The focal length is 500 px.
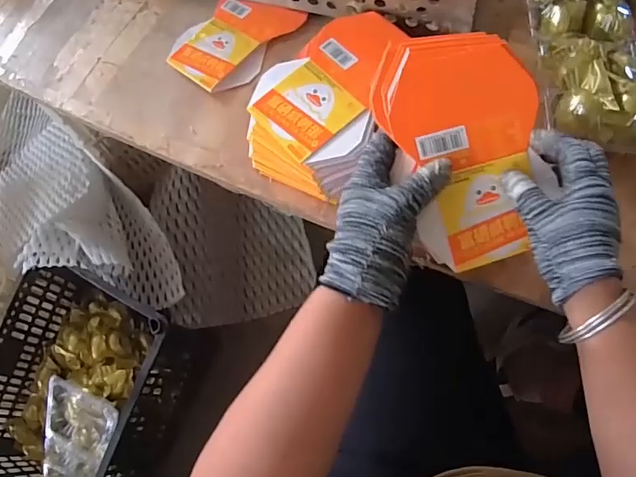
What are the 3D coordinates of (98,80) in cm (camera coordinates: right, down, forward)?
(-27.1, -18.3, 54.8)

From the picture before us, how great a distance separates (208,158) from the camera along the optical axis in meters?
0.49

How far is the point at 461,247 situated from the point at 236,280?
0.62 meters

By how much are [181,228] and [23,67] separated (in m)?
0.42

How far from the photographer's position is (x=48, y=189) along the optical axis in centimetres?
90.6

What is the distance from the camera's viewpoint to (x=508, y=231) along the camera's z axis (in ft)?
1.25

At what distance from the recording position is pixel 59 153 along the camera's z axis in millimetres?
998

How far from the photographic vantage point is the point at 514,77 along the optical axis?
36.1 centimetres

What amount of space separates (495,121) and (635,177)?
0.612ft

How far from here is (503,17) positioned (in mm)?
502

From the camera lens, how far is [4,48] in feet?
1.98

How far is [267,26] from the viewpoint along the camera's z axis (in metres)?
0.53

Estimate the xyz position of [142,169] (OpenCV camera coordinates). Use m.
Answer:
(-0.363, -0.134, 0.985)

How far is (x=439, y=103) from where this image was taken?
365 mm

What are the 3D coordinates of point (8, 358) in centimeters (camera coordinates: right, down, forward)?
(-56.6, 23.3, 77.3)
